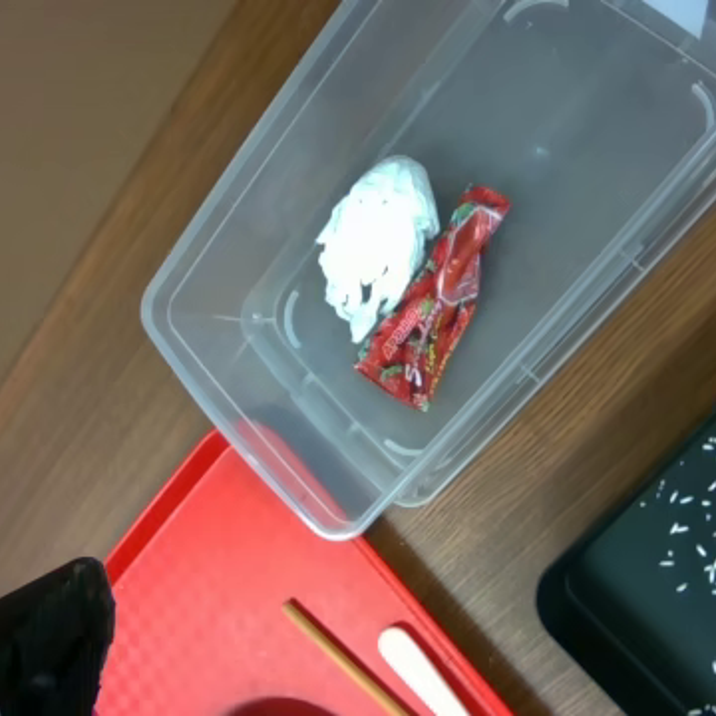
can u tell if the black tray @ (639, 629) is left or right of gripper
Answer:
Right
Along the hand's own axes, what displacement gets it to the chopstick @ (360, 677)? No need to be exact. Say it as you would aloud.
Answer:
Left by four centimetres, down by twenty-nine centimetres and forward by twenty-two centimetres
Based on the wrist camera, what up or down move of the end effector aligns it with the black tray @ (639, 629)? No need to be exact. Say it as you would aloud.
Answer:
Down by twenty-one centimetres
Tell me the distance from the viewpoint to the black tray @ (639, 629). No need to be exact. Say it as you would aloud.
Answer:
Thirty-five centimetres
